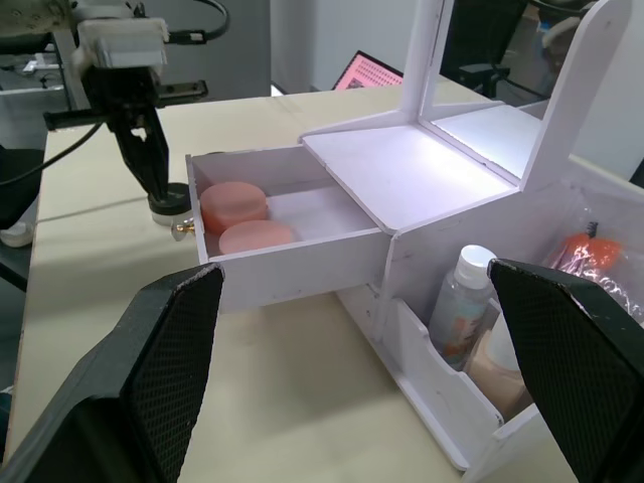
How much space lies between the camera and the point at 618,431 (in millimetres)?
61

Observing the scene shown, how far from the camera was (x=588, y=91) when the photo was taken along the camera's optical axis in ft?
0.825

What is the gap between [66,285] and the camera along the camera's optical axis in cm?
35.5

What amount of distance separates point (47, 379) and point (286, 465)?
0.185 meters

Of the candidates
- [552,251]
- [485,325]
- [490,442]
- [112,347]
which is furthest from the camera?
[552,251]

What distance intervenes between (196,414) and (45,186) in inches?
20.25

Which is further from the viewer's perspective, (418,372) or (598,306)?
(418,372)

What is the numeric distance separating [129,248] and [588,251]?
0.412 meters

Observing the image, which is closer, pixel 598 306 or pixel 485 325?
pixel 598 306

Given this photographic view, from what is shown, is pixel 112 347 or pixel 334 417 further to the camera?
pixel 334 417

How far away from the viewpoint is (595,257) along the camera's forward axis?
296 mm

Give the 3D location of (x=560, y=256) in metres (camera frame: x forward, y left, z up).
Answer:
(0.311, -0.187, -0.015)

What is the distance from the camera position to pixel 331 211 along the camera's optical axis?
1.123 ft

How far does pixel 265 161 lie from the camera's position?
350mm

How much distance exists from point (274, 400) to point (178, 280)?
231 millimetres

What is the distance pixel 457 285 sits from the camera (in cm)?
26.3

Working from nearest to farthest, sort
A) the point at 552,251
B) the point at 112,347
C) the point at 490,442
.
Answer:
the point at 112,347, the point at 490,442, the point at 552,251

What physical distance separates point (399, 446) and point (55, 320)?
0.290 m

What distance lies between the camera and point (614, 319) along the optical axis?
67 millimetres

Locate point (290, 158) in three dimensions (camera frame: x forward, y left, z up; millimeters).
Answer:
(358, 31, 71)

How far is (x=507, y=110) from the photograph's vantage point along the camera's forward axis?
1.396 feet

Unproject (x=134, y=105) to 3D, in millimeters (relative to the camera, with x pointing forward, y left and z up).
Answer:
(299, 145, 101)
